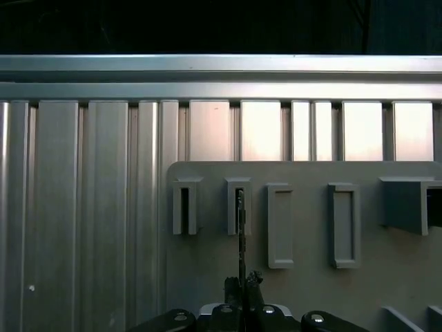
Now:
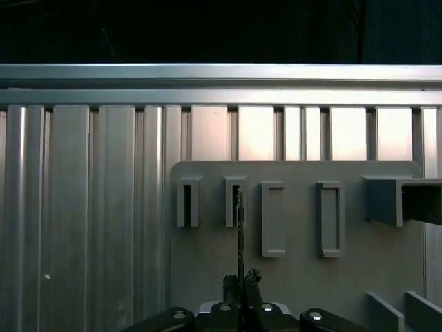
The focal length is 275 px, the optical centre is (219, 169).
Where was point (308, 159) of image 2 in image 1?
[318, 159]
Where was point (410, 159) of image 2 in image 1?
[431, 159]
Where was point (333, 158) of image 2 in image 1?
[346, 158]
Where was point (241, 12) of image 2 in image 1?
[243, 11]
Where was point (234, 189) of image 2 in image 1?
[236, 192]
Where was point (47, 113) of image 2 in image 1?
[32, 109]
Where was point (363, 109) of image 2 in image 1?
[379, 104]
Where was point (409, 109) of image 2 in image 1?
[430, 104]
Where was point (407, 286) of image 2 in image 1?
[429, 300]
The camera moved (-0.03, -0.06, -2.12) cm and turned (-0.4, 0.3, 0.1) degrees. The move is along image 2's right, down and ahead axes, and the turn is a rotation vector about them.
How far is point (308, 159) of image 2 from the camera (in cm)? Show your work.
Same point in image 1: (318, 159)
Lens distortion: small
With the camera's turn undone = (318, 159) rotated by (0.4, -0.3, -0.1) degrees = (316, 157)
Disparity in x = 316 - 308 = 8 px, too small to triangulate
Depth ~ 23.1 cm
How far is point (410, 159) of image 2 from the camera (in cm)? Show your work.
Same point in image 1: (431, 159)
Lens distortion: small
With the camera's turn undone = (431, 159) rotated by (0.4, -0.3, -0.1) degrees = (429, 157)
Disparity in x = 429 - 410 = 19 px
Pixels from centre = 429 - 219 = 210 px
Depth = (focal length * move right - pixels from centre * move ahead) / disparity = (275 * (-0.03) - 210 * (-2.12)) / 19 = (-8.25 - (-445.2)) / 19 = 436.95 / 19 = 23.0 cm
